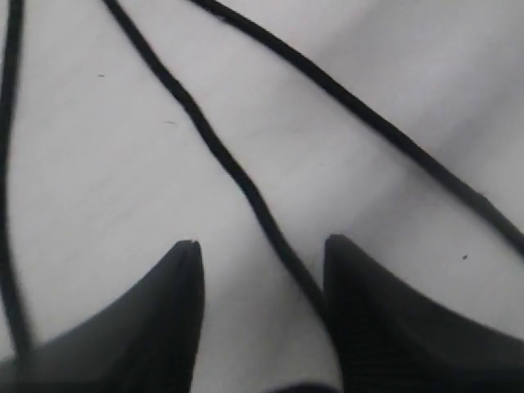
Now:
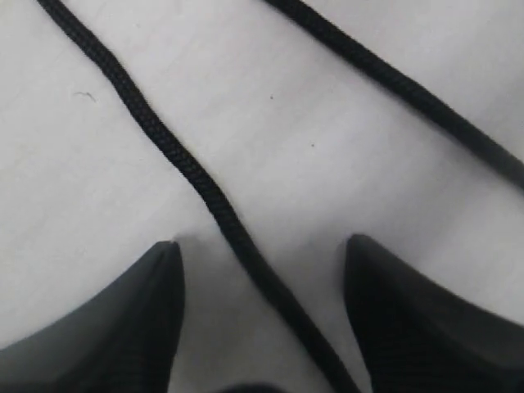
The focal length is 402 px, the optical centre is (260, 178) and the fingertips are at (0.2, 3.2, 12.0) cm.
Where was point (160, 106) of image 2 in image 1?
[220, 130]
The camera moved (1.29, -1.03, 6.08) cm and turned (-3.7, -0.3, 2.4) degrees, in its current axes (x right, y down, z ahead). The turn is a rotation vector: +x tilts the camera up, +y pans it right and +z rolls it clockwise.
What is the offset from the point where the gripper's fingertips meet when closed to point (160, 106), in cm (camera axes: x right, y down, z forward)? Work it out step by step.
Same point in image 1: (220, 130)
Lens distortion: small
Without the rotation = (220, 130) rotated by (3.7, 0.3, -2.4) degrees = (219, 105)
Shift in x = 219 - 160 = 59 px
Pixels from centre = 219 - 260 = -41 px
Depth = (focal length × move right - pixels from centre × move ahead) / shift = (402 × 1.29 - (-41) × 6.08) / 59 = (518.58 - (-249.28)) / 59 = 767.86 / 59 = 13.0 cm
Right of the camera = (x - centre x) × depth / focal length = (160 - 260) × 13.0 / 402 = -3.2 cm
Down from the camera = (y - centre y) × depth / focal length = (106 - 178) × 13.0 / 402 = -2.3 cm
From the fingertips = (right, down, depth) - fingertips = (-3.2, -2.3, 13.0) - (0.2, 3.2, 12.0) = (-3.4, -5.5, 1.0) cm
Between the fingers? no
